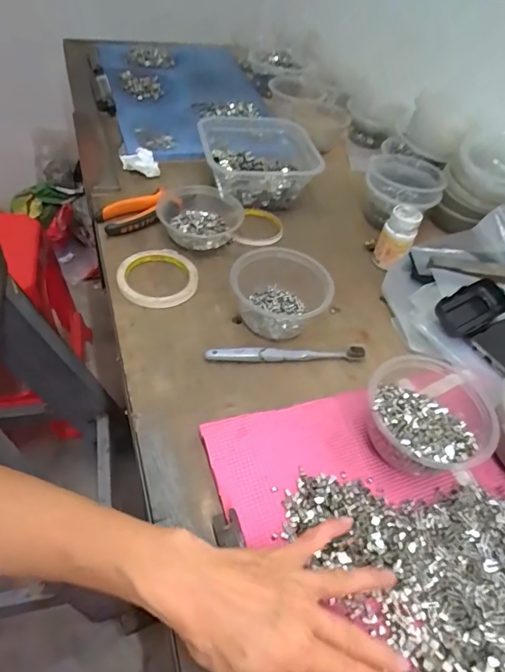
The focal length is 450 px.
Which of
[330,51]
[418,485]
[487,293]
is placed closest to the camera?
[418,485]

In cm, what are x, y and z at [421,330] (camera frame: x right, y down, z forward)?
(20.6, -0.7, 55.3)

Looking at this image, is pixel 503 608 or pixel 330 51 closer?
pixel 503 608

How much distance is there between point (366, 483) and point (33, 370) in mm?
672

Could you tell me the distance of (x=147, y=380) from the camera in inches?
18.47

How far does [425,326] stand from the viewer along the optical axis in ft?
1.828

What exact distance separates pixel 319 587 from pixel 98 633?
0.787m

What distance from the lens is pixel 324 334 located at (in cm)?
54.3

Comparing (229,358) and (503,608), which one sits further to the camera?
(229,358)

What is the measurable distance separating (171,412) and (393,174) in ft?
1.768

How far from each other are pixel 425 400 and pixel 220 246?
0.324 meters

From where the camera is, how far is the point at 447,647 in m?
0.330

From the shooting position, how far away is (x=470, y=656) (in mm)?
327

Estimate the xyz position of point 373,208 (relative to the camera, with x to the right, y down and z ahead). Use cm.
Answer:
(18.7, -19.7, 69.7)

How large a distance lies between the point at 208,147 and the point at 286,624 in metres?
0.657

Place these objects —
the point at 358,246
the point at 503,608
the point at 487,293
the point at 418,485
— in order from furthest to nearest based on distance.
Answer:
the point at 358,246
the point at 487,293
the point at 418,485
the point at 503,608

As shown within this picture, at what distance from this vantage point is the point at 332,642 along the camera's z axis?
0.296 m

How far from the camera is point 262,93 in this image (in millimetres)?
947

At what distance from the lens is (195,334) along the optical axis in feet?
1.703

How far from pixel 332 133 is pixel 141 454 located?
2.190ft

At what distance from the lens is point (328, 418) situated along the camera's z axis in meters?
0.452

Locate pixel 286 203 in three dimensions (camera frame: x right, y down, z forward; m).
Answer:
(0.051, -0.201, 0.685)
